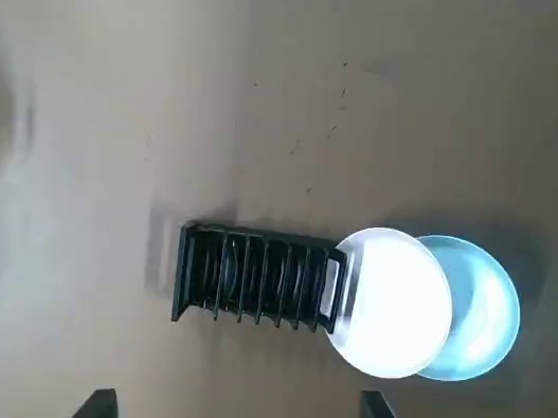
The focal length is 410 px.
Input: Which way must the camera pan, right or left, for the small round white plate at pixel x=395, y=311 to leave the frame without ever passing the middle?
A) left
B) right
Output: A
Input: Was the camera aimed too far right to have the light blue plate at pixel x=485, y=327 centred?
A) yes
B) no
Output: B
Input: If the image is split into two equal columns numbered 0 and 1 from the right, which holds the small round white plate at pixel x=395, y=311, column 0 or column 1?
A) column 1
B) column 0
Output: B
